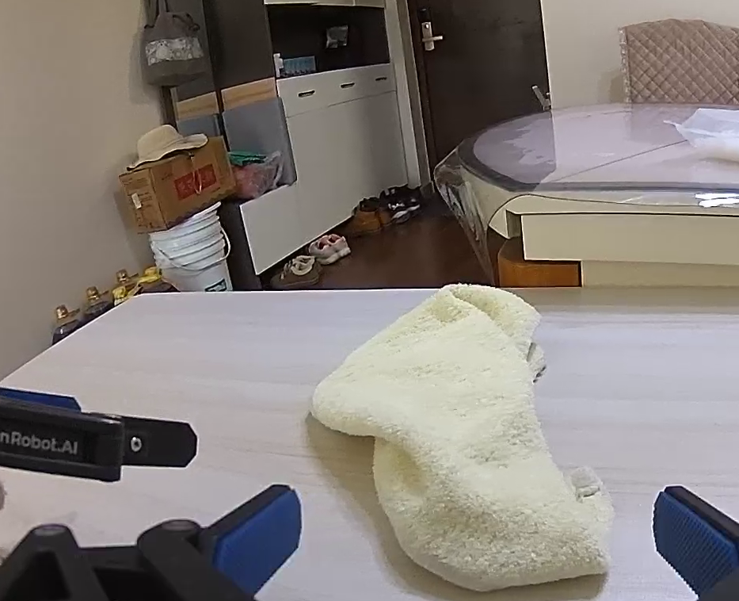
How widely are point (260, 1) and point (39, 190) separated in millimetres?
1230

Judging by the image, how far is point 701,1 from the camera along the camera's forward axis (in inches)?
55.46

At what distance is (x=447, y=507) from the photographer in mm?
215

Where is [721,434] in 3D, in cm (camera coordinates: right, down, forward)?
(18.0, 6.7, 26.0)

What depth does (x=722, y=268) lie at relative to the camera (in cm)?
41.4

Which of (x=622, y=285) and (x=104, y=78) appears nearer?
(x=622, y=285)

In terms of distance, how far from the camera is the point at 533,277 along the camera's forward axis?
0.494m

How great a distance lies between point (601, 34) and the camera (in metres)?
1.619

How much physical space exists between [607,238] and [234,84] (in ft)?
7.965

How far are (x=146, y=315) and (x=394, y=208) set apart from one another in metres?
2.593

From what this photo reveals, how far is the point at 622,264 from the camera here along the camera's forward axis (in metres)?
0.452

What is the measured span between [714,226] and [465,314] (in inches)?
8.33

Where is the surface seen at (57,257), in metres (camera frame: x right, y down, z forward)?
(-1.128, -0.175, 1.901)

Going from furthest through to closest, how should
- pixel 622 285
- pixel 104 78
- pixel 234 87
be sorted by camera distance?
1. pixel 234 87
2. pixel 104 78
3. pixel 622 285

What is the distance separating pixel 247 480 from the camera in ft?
1.036

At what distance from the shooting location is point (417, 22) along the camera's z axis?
130.67 inches

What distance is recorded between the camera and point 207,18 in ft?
7.963

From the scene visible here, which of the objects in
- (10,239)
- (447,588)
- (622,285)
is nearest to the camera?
(447,588)

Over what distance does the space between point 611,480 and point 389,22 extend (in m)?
3.457

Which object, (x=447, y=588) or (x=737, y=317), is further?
(x=737, y=317)

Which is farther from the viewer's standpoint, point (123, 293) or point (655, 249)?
point (123, 293)

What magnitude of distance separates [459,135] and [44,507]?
3433mm

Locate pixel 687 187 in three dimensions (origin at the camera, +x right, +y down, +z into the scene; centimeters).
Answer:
(23.6, -9.1, 39.5)
